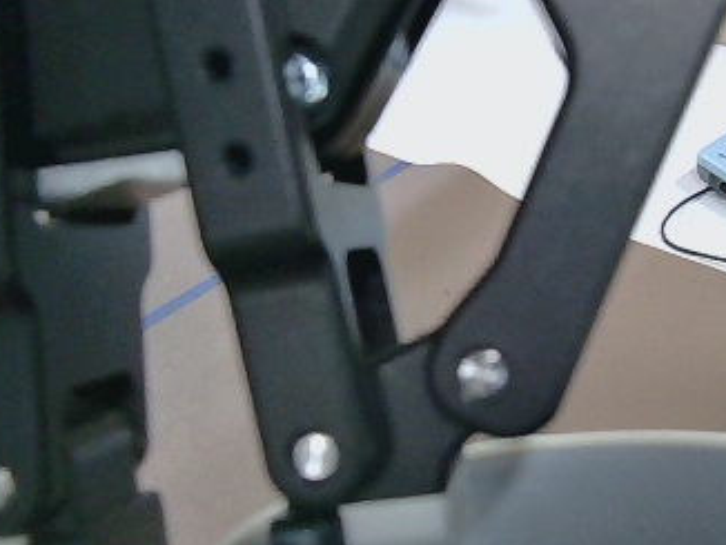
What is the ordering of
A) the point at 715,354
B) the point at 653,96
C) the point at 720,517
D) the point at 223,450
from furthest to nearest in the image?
the point at 715,354 > the point at 223,450 > the point at 720,517 > the point at 653,96

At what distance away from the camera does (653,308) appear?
22.95 inches

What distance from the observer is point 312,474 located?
0.357 feet

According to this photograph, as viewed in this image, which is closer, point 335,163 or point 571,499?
point 335,163

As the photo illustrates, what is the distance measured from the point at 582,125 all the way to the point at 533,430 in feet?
0.11

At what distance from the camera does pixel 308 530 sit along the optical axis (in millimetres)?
112

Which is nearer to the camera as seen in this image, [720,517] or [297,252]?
[297,252]

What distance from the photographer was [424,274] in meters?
0.63

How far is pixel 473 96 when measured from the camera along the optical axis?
3.584 feet

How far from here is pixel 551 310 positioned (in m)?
0.11

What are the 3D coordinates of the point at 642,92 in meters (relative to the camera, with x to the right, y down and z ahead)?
(0.028, -0.018, 0.102)

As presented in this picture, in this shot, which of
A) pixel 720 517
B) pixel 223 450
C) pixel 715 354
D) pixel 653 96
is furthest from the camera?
pixel 715 354

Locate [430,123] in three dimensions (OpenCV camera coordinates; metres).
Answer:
(0.068, -0.150, 1.040)

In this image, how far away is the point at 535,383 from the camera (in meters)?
0.11

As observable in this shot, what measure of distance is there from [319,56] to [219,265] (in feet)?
0.08

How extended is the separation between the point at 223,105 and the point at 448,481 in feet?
0.15

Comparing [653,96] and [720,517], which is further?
[720,517]

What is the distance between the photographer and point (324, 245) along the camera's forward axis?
107mm

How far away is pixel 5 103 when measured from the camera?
0.367ft

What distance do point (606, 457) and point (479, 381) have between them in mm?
60

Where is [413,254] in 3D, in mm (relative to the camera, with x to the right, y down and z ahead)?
(31, -11, 646)

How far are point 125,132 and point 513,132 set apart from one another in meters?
0.93
